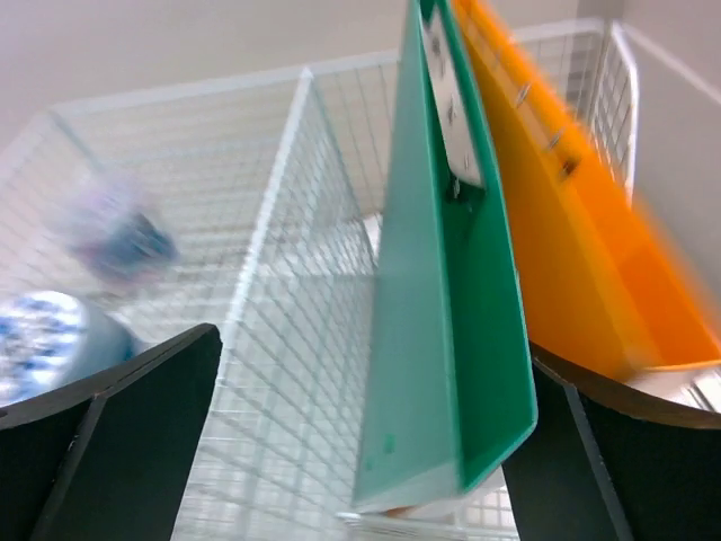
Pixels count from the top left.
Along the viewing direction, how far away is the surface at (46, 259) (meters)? Roughly 0.515 m.
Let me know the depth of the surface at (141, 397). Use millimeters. Roughly 97 mm.
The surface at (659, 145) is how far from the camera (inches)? Roughly 15.4 in.
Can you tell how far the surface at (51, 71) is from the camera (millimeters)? Roughly 361 mm.
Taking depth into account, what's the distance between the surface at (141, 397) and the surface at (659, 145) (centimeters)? Roughly 45.3 cm.
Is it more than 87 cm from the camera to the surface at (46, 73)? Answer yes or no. No.
